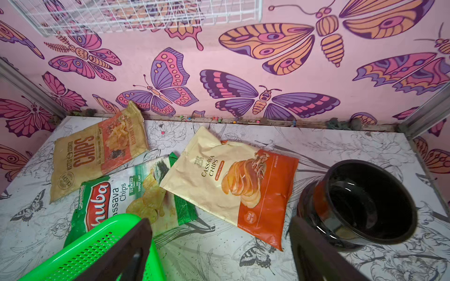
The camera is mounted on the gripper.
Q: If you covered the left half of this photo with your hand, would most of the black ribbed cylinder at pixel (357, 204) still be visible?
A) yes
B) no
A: A
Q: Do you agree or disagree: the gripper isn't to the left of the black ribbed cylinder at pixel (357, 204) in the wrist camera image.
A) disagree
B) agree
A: A
